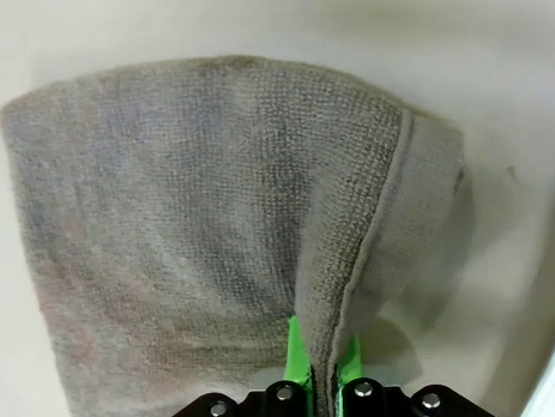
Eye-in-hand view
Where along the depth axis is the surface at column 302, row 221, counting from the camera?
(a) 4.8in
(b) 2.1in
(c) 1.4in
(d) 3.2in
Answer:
a
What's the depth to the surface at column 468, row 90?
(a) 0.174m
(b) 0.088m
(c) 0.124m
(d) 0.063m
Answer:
c
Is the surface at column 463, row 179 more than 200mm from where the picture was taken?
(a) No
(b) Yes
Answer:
a
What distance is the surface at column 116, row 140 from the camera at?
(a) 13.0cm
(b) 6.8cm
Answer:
a
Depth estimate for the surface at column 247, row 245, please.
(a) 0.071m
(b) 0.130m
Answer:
b
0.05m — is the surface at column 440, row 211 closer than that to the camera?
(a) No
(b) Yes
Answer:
a
